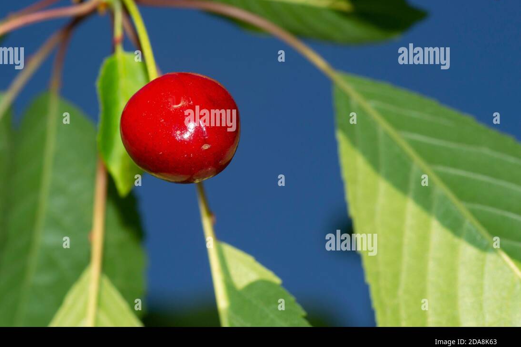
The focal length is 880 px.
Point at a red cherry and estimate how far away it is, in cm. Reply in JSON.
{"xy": [180, 127], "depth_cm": 15.9}
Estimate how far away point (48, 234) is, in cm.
23.6
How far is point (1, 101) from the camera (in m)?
0.24
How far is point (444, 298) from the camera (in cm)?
19.5
